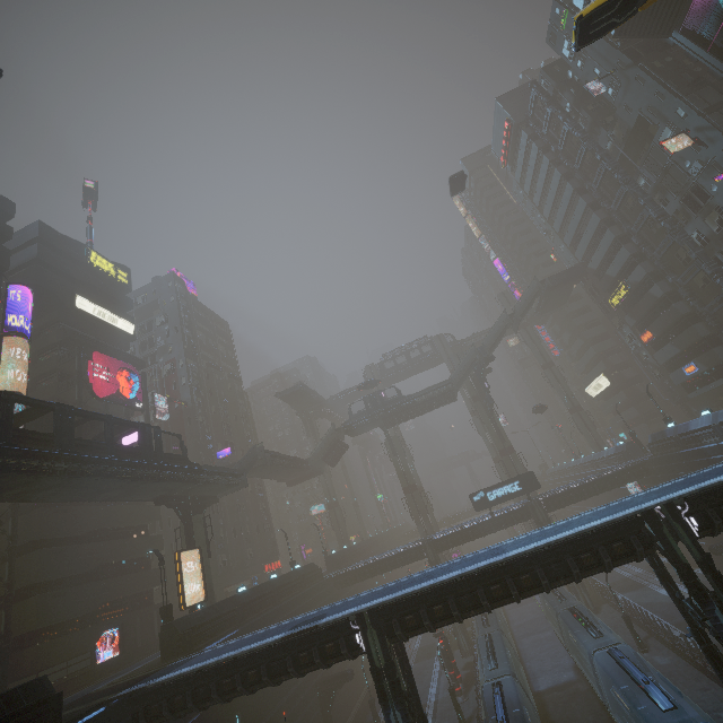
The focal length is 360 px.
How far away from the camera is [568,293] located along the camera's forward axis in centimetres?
6022

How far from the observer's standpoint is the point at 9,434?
18.2 metres

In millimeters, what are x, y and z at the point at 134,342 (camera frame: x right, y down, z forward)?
(-35244, -2900, 56250)

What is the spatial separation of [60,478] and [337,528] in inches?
2099

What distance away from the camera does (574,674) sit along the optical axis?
30.8 m

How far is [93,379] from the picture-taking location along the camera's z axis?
34.8 meters

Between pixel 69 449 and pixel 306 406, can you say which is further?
pixel 306 406

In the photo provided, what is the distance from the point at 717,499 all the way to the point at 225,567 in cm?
4538

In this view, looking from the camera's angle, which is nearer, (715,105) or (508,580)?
(508,580)

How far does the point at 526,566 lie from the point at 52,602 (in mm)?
32037

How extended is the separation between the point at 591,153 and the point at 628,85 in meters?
9.65

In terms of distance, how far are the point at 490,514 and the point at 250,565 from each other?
102 feet

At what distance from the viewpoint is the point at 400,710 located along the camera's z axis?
50.2ft

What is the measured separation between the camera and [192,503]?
109 ft

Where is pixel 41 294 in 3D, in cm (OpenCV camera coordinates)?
(-3242, -680, 3659)

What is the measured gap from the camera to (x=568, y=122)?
149 ft

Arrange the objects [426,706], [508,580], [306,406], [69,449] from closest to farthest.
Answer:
[508,580] → [69,449] → [426,706] → [306,406]

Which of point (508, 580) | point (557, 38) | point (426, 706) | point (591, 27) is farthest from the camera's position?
point (557, 38)

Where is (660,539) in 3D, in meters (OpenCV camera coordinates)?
(12.48, 7.43, 15.09)

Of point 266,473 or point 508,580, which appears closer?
point 508,580

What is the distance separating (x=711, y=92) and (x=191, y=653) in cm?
6142

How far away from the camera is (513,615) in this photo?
4975cm

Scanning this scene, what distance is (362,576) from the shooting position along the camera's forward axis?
1743 inches
